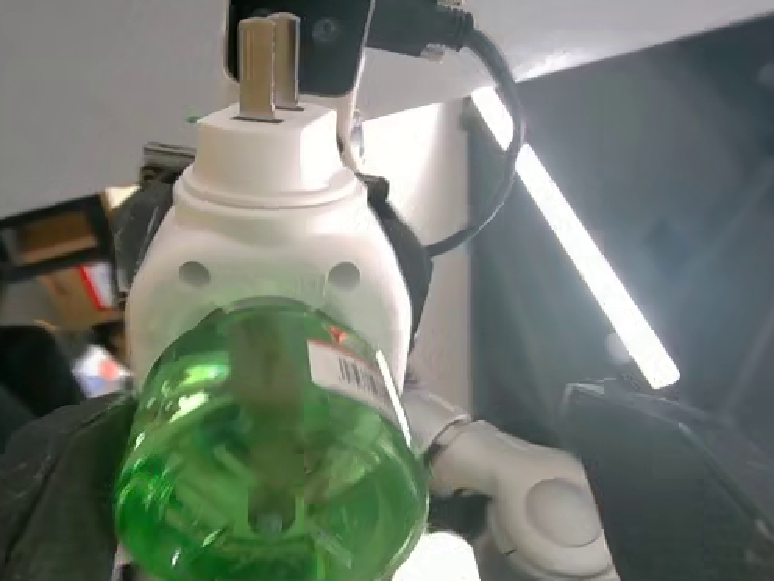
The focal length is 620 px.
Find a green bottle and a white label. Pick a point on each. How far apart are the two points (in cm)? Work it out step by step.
Green bottle: pixel (270, 499), depth ~ 8.8 cm
White label: pixel (340, 370), depth ~ 9.1 cm
Difference across the image ~ 2.1 cm
Depth difference = 9.1 - 8.8 = 0.3 cm
Total distance = sqrt(difference across the image**2 + depth difference**2) = sqrt(2.1**2 + 0.3**2) = 2.1 cm
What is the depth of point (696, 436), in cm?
7.3
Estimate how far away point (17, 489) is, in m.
0.067
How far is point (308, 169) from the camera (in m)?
0.101
